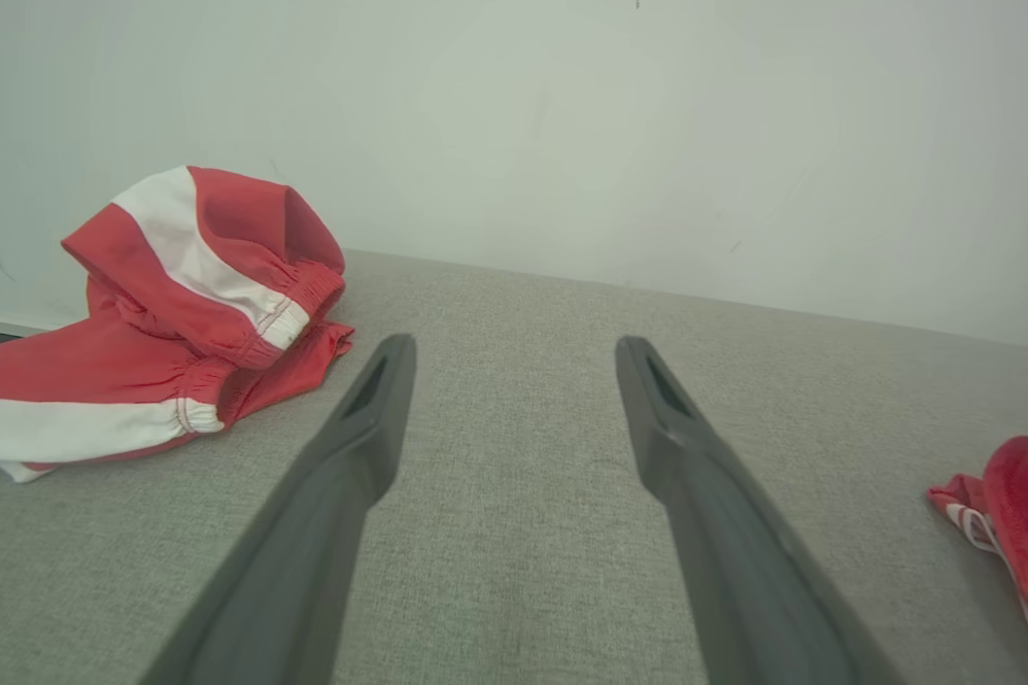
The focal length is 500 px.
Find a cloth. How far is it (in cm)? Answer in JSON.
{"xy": [205, 341], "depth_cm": 23.8}
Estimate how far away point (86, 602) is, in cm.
18.4
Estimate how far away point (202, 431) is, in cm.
24.1
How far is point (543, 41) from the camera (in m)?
0.534
